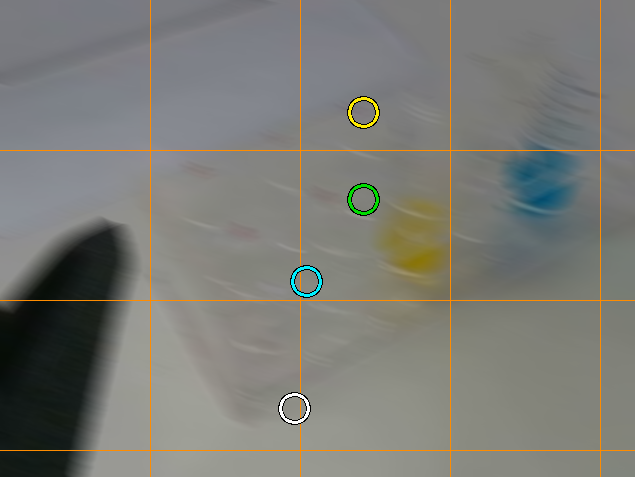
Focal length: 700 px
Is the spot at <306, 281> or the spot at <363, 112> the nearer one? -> The spot at <306, 281>
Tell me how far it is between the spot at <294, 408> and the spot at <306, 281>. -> 0.066 meters
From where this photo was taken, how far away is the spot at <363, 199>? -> 0.287 meters
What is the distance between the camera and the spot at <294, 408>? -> 0.302 meters
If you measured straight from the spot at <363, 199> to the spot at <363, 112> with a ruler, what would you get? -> 0.046 meters
